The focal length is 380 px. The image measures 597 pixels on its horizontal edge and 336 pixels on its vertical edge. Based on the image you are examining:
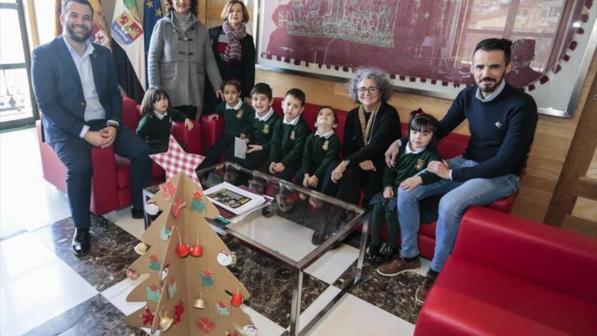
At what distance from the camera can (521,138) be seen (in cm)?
186

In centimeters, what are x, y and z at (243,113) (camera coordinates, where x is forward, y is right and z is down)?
(286, -41, -41)

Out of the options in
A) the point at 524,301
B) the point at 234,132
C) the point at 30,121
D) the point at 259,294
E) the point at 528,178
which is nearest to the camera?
the point at 524,301

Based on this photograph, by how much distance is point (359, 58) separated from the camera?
2797 millimetres

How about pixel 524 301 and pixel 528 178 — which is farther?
pixel 528 178

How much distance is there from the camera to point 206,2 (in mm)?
3502

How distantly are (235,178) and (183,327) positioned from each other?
1.01 m

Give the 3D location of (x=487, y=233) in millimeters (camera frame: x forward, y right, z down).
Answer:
(1617, 798, 278)

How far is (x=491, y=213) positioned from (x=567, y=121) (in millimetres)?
966

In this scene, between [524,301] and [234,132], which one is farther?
[234,132]

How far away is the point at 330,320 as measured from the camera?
177cm

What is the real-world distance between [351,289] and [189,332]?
841 millimetres

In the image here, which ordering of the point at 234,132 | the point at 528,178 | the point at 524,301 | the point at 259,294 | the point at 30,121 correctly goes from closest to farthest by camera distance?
the point at 524,301, the point at 259,294, the point at 528,178, the point at 234,132, the point at 30,121

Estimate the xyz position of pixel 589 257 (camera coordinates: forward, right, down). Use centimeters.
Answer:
(144, 109, 34)

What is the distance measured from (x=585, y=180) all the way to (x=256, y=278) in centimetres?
200

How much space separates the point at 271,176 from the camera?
2.38 m

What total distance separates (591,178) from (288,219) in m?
1.79

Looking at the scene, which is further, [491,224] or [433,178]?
[433,178]

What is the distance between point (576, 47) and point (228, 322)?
2.26 m

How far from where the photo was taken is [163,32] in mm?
2822

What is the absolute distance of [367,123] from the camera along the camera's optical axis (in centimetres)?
245

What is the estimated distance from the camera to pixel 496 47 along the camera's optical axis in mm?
1855

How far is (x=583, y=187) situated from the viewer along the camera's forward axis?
7.46 ft
